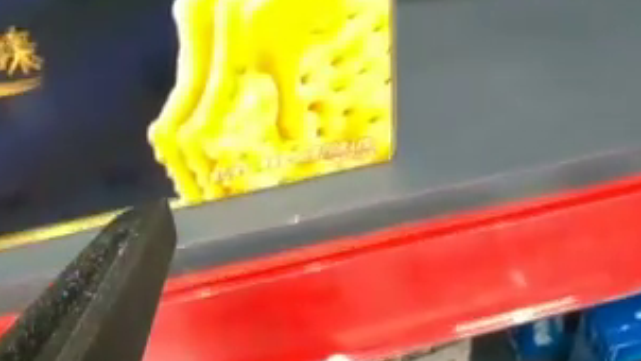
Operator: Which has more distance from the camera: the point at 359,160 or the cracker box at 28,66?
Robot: point at 359,160
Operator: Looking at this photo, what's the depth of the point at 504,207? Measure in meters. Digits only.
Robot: 0.210
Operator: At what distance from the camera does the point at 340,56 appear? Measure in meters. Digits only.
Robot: 0.198
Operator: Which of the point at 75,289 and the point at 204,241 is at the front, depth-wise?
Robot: point at 75,289
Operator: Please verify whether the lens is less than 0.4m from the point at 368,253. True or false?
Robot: True
